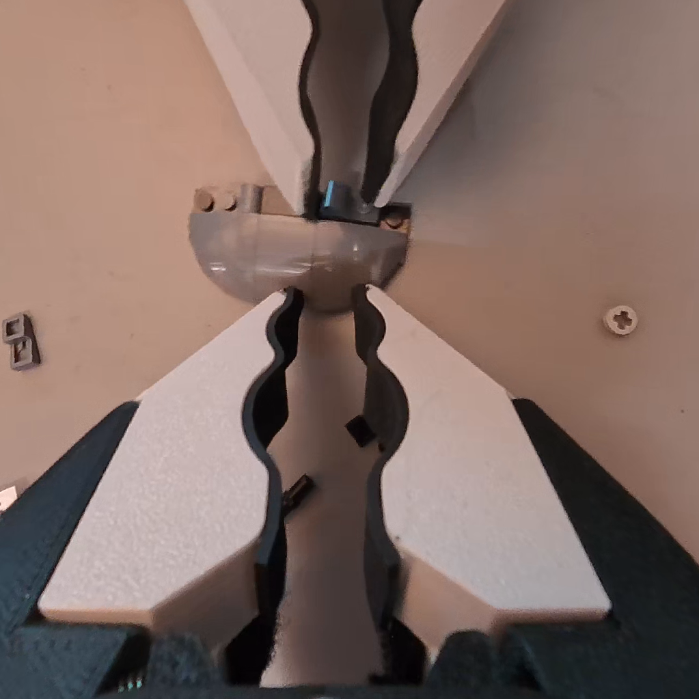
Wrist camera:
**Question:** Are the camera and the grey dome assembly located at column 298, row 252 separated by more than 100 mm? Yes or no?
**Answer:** yes

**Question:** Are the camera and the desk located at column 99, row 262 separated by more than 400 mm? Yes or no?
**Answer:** no

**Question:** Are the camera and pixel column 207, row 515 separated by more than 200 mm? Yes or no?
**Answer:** no

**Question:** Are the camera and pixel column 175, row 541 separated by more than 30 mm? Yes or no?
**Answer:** yes

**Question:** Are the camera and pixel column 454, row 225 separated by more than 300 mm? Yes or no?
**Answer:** no

